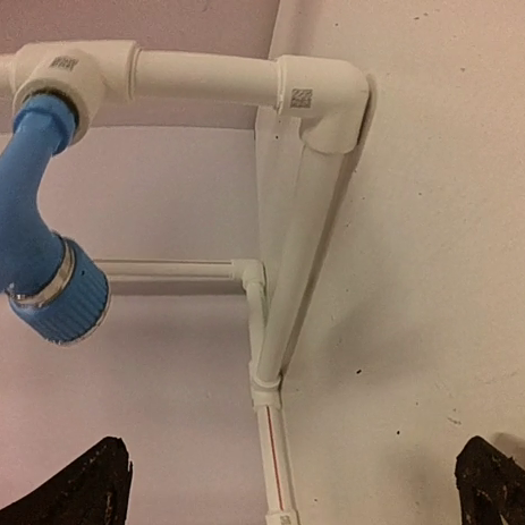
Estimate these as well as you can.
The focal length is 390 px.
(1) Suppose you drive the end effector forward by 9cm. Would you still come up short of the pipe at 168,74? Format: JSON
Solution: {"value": true}
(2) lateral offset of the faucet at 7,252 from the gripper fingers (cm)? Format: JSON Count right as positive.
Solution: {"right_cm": -9.0}
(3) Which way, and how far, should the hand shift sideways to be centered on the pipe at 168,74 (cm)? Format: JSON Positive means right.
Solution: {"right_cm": -5.9}
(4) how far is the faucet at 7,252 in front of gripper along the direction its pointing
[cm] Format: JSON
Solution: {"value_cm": 2.6}
